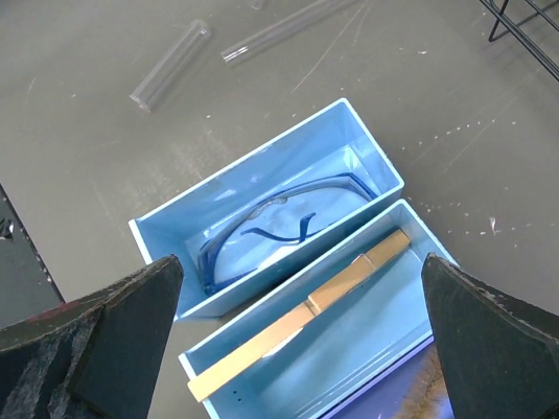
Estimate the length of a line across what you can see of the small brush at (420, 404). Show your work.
Real size ≈ 2.2 cm
Endpoints: (405, 398), (438, 412)
Size in the image = √((438 − 405)² + (412 − 398)²) = 36 px
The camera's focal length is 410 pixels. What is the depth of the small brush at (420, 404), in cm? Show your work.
Distance from the camera = focal length × real size / size in the image = 410 × 2.2 / 36 = 25.1 cm
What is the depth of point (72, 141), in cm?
38.1
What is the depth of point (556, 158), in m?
0.319
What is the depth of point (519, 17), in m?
0.352
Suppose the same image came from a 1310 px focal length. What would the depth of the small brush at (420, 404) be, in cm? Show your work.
Distance from the camera = focal length × real size / size in the image = 1310 × 2.2 / 36 = 80.1 cm
